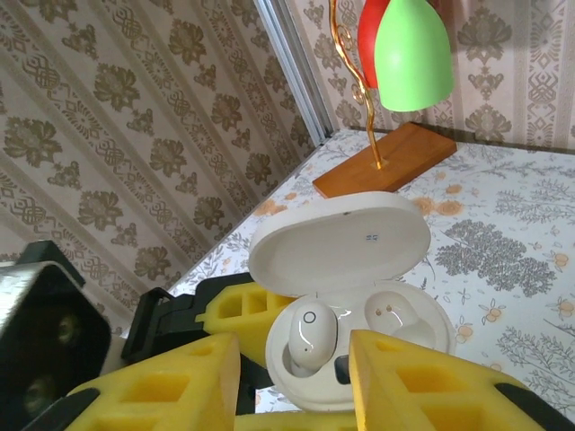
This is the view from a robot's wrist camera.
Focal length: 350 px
Question: Please, the length of the earbud at (x=312, y=341)? Tell me briefly.
Answer: 2.2 centimetres, roughly.

Question: Can you estimate how wide the earbud at (x=312, y=341) actually is? Tell me briefly.
Answer: Best guess: 1.5 centimetres.

Question: Between the case at (x=338, y=250) and the earbud at (x=312, y=341), what's the distance? Tell me briefly.
Answer: 3.1 centimetres or so.

